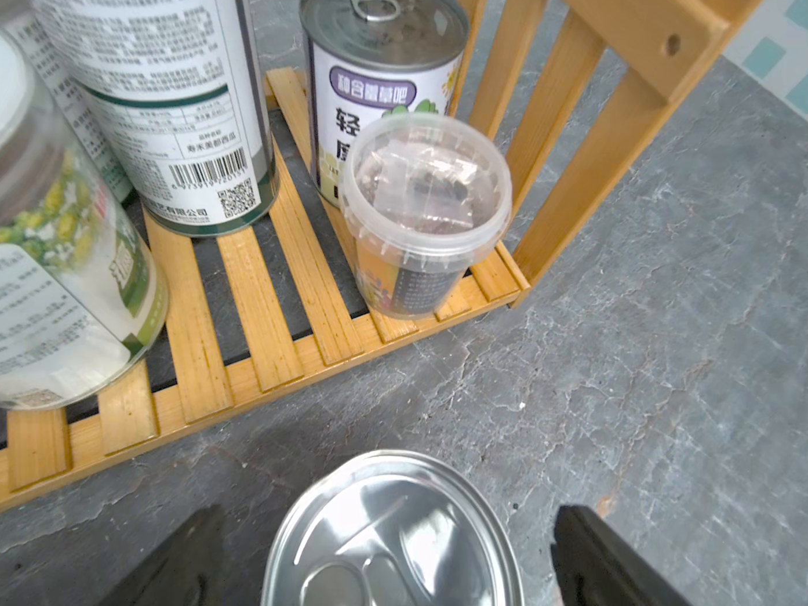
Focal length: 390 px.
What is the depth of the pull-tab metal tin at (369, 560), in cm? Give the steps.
Actual size ≈ 7.3 cm
Edge pixels: (268, 560), (514, 560)
Size in pixels = 514 − 268 = 246 px
Distance = focal length × actual size / size in pixels = 390 × 7.3 / 246 = 11.6 cm
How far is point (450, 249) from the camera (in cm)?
13.8
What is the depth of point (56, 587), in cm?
14.9
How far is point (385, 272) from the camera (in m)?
0.161
